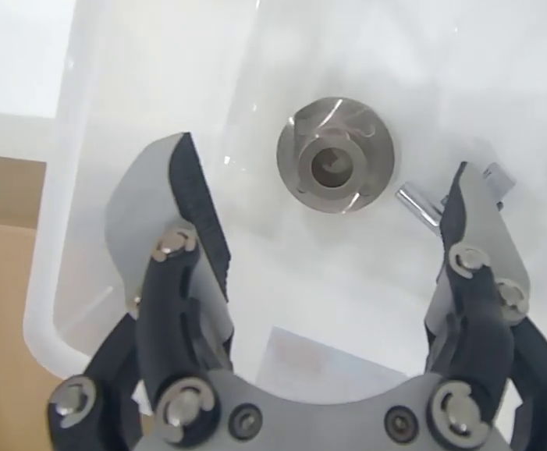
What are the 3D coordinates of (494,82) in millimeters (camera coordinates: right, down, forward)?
(98, -63, 151)

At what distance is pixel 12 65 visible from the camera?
19.5cm

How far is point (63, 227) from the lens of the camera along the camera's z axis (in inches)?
4.84

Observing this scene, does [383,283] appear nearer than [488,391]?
No

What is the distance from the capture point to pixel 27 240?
0.815ft

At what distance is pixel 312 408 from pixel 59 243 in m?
0.096

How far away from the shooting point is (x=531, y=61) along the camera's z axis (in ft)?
0.471

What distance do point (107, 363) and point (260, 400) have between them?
3.9 cm

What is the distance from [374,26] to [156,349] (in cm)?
14.9

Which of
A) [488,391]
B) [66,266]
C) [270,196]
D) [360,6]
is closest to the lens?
[488,391]

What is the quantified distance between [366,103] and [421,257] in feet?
0.279

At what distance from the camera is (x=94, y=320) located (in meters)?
0.130

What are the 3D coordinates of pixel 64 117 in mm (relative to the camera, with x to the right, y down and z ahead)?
(-63, -32, 111)

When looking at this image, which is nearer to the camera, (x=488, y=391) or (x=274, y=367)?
(x=488, y=391)

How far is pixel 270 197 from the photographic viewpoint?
0.649 ft

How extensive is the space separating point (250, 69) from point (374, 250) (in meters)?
0.112

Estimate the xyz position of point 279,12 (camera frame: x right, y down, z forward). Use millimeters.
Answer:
(2, -95, 156)

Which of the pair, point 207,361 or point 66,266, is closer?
point 207,361

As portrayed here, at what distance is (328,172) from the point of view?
0.577 feet

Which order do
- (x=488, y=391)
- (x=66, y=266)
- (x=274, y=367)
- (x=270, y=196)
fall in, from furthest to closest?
(x=274, y=367), (x=270, y=196), (x=66, y=266), (x=488, y=391)

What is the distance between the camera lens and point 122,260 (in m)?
0.097

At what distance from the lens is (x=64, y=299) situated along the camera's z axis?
12.4cm

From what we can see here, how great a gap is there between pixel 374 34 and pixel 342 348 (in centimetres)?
17.7
